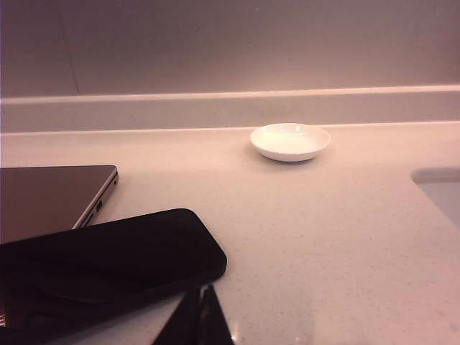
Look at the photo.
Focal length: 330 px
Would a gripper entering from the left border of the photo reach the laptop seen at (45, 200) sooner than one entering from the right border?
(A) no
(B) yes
B

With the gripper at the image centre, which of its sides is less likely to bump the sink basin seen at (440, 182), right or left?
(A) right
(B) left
B

